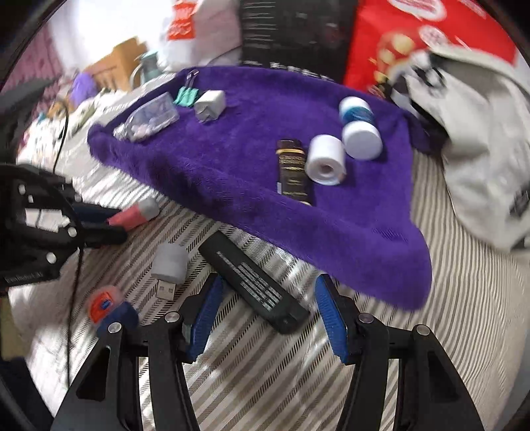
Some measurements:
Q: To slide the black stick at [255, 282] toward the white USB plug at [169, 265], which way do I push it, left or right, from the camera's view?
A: Left.
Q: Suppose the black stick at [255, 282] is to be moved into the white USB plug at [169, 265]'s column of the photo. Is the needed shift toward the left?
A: Yes.
